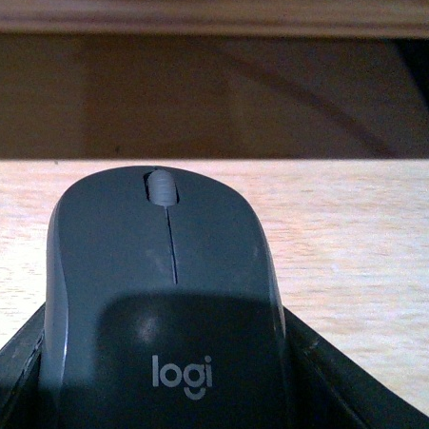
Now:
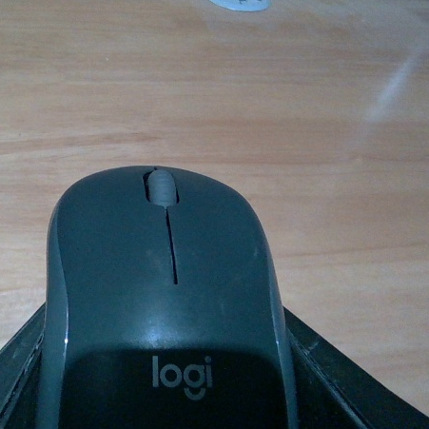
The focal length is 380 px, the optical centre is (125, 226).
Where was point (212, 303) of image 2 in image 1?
moved
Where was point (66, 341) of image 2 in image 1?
moved
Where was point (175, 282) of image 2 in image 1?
moved
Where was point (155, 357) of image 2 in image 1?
moved
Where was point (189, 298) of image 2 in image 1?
moved
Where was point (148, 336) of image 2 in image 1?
moved
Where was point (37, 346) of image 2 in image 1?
on the gripper
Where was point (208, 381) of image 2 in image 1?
on the gripper
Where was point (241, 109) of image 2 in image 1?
out of view
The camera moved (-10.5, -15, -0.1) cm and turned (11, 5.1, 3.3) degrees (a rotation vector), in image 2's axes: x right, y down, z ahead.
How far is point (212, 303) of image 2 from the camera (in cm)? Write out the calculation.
In image 1: it moved, so can't triangulate
Estimated depth ≈ 7.7 cm
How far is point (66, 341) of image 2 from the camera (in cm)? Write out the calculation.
In image 1: it moved, so can't triangulate
Estimated depth ≈ 7.3 cm
